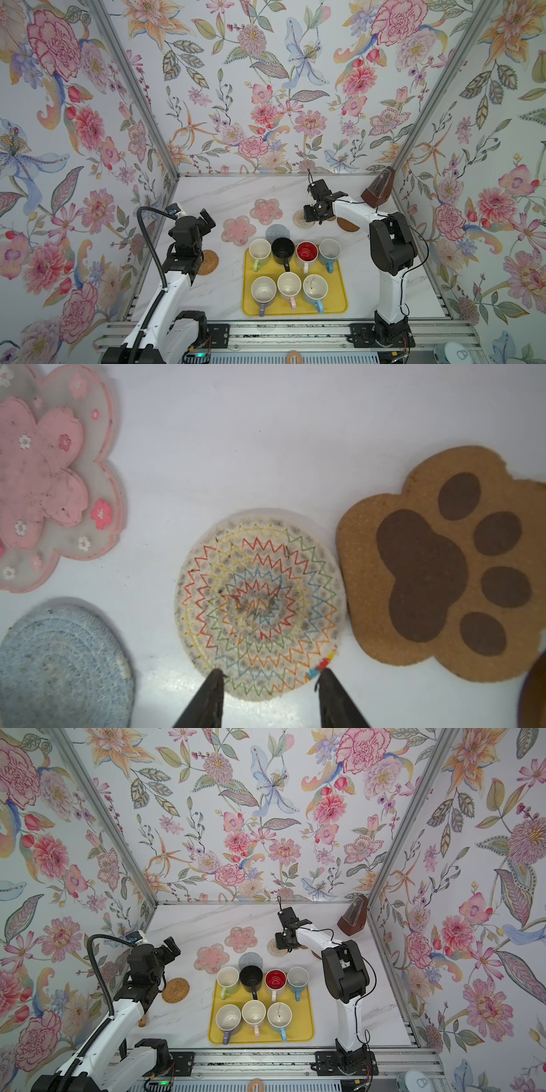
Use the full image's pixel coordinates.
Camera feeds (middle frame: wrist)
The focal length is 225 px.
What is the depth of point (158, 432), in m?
0.146
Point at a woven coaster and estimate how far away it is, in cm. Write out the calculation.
Position in the image: (257, 603)
Edge pixels: (179, 637), (338, 571)
Size in pixels = √((338 − 179)² + (637 − 571)²) = 172 px
Real size ≈ 10.1 cm
Distance from the camera = focal length × real size ÷ size in pixels = 225 × 10.1 ÷ 172 = 13.2 cm
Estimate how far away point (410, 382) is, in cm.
12.7
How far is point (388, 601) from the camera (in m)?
0.125
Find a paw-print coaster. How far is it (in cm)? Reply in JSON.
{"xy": [459, 558], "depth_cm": 12.1}
